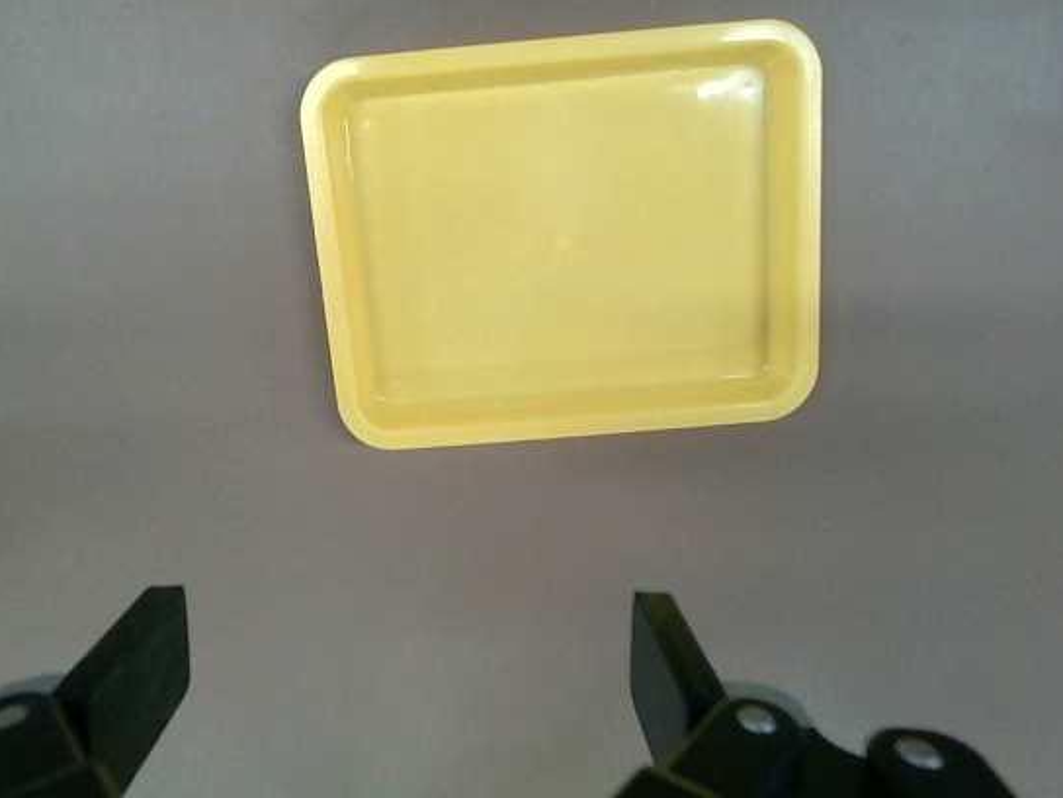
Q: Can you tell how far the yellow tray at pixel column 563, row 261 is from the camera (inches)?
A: Approx. 20.8 inches
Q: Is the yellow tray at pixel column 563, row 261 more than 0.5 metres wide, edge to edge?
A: No
